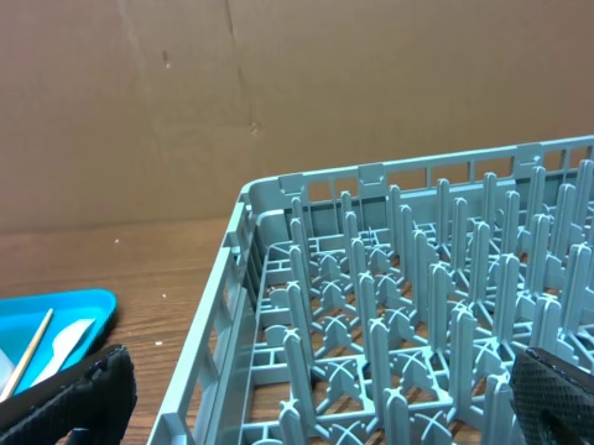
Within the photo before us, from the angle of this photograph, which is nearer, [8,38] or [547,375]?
[547,375]

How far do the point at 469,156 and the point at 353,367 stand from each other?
289mm

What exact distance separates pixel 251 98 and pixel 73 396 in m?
0.544

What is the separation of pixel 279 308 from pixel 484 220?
25.9cm

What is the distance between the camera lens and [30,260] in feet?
2.055

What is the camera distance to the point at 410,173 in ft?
1.618

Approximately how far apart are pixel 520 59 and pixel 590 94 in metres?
0.113

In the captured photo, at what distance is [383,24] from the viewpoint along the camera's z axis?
0.513m

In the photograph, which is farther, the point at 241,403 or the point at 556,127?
the point at 556,127

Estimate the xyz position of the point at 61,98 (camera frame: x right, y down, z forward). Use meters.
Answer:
(-0.346, -0.183, 0.610)

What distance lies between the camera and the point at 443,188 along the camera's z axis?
45.0 centimetres

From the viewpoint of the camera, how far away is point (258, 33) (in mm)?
537

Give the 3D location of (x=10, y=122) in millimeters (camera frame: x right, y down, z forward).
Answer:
(-437, -153, 638)

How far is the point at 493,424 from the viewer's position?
22.3 cm

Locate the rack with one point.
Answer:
(463, 308)

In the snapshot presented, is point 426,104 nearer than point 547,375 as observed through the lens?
No

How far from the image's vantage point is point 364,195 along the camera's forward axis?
1.576 feet

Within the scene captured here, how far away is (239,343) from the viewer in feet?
1.004
